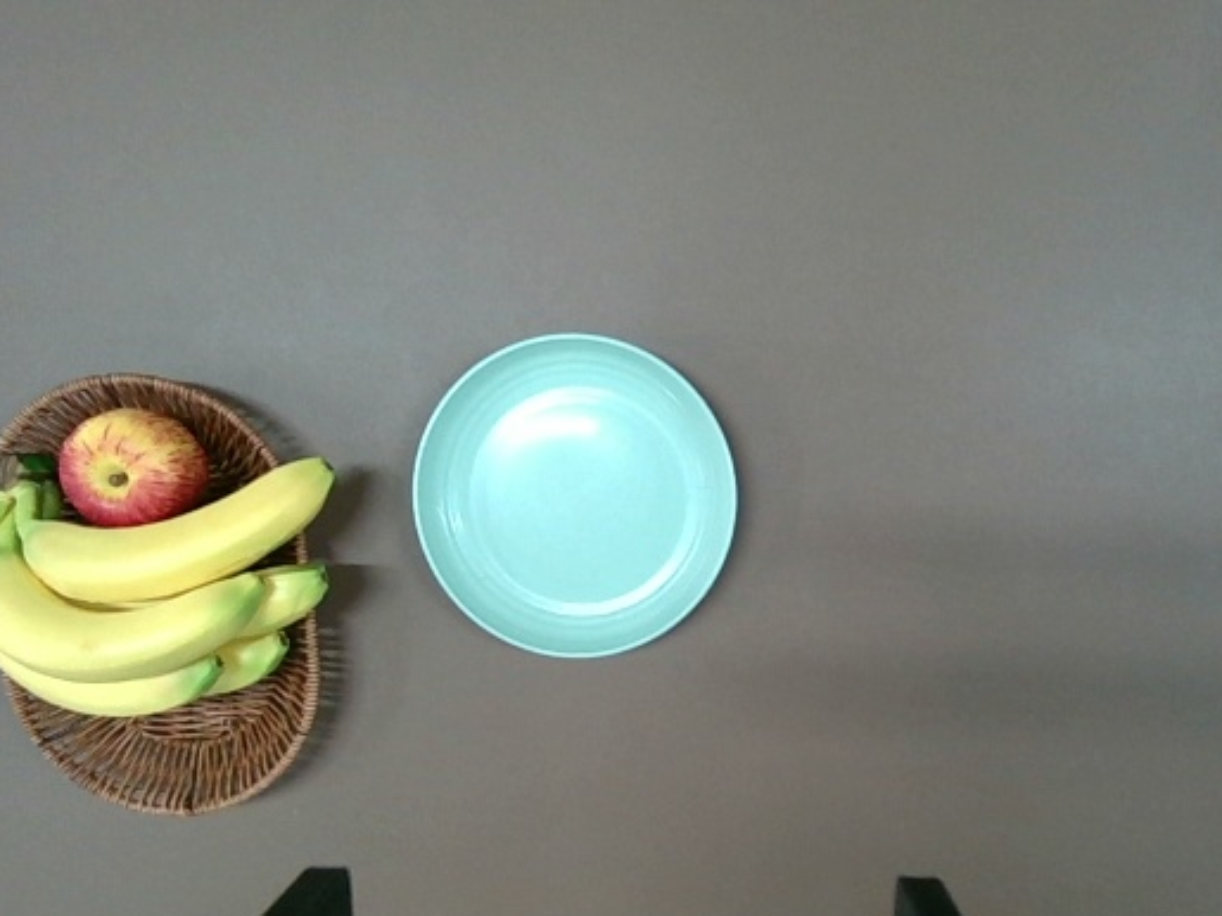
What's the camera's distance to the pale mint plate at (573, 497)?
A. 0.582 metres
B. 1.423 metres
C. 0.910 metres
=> A. 0.582 metres
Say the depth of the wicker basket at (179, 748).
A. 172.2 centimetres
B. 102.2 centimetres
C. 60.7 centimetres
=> C. 60.7 centimetres
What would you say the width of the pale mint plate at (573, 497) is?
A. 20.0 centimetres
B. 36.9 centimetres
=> A. 20.0 centimetres
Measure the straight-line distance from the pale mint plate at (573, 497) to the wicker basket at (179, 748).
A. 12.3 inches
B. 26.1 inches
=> A. 12.3 inches
